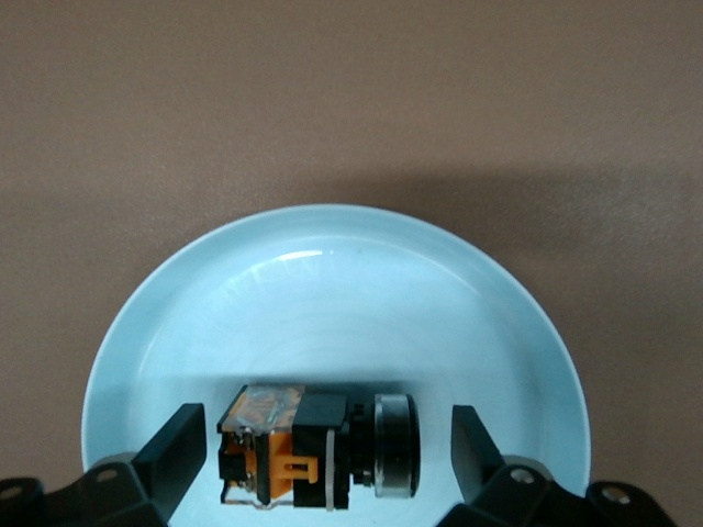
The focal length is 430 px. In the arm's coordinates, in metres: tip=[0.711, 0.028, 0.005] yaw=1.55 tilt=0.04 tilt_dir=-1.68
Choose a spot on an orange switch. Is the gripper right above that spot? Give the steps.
Orange switch: pixel (313, 446)
Where the gripper would land: (328, 428)
Gap right in the image ≈ -0.002 m
Gap up in the image ≈ 0.008 m (measured parallel to the ground, though from here the point appears below the landing spot)
Image right, in the arm's axes = (cos(yaw), sin(yaw)) = (cos(1.55), sin(1.55)) = (0.021, 1.000)
Image up, in the arm's axes = (-sin(yaw), cos(yaw)) = (-1.000, 0.021)
Move = gap right × image right + gap up × image up = -0.002 × (0.021, 1.000) + 0.008 × (-1.000, 0.021) = (-0.008, -0.002) m
Goal = tip + move = (0.711, 0.028) + (-0.008, -0.002) = (0.703, 0.026) m
Distance to move = √((-0.008)² + (-0.002)²) = 0.008 m
Lined up (within 0.02 m)? 0.008 < 0.02, so yes
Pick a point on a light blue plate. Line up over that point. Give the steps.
Light blue plate: pixel (330, 273)
Where the gripper would land: (328, 428)
Gap right in the image ≈ 0.003 m
Gap up in the image ≈ 0.061 m
Image right, in the arm's axes = (cos(yaw), sin(yaw)) = (cos(1.55), sin(1.55)) = (0.021, 1.000)
Image up, in the arm's axes = (-sin(yaw), cos(yaw)) = (-1.000, 0.021)
Move = gap right × image right + gap up × image up = 0.003 × (0.021, 1.000) + 0.061 × (-1.000, 0.021) = (-0.061, 0.004) m
Goal = tip + move = (0.711, 0.028) + (-0.061, 0.004) = (0.650, 0.032) m
Distance to move = √((-0.061)² + 0.004²) = 0.061 m
Lined up before the move (within 0.02 m)? 0.061 ≥ 0.02, so no
